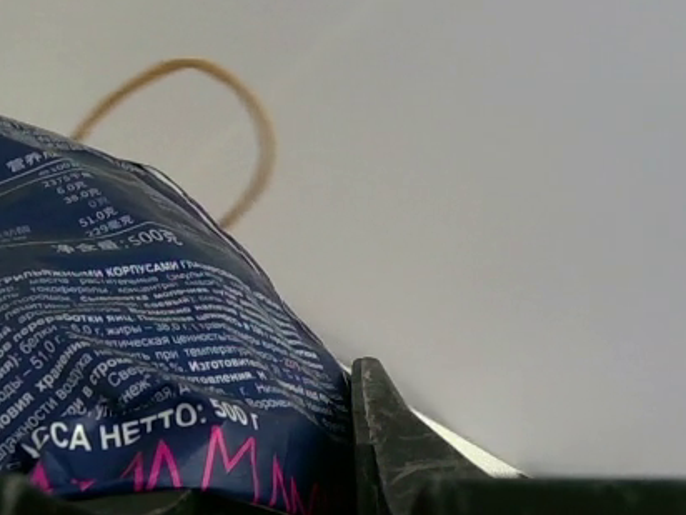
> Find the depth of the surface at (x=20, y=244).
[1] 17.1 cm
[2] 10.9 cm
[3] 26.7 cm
2
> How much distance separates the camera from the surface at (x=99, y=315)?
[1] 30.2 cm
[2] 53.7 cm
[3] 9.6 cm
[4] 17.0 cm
3
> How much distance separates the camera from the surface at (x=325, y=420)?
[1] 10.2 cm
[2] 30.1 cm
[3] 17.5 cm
1
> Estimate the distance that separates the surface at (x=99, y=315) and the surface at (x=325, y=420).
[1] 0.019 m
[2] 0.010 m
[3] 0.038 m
3
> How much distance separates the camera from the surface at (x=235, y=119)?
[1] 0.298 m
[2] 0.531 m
2
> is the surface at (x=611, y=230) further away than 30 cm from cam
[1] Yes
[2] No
1
